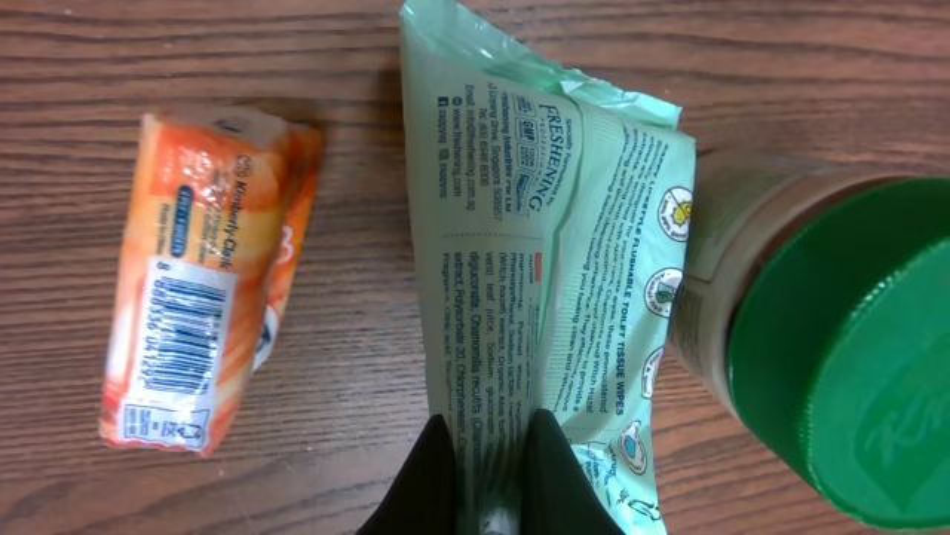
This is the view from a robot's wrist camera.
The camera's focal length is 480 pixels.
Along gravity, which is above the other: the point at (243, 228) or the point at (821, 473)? The point at (821, 473)
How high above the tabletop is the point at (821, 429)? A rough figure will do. 8 cm
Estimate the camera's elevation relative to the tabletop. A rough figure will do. 15 cm
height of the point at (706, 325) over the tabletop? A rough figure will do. 5 cm
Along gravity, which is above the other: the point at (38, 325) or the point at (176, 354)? The point at (176, 354)
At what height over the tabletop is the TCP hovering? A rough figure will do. 7 cm
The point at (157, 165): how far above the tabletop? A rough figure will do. 5 cm
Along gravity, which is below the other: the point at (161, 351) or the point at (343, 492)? The point at (343, 492)
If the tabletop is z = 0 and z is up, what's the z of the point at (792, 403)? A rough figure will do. 8 cm
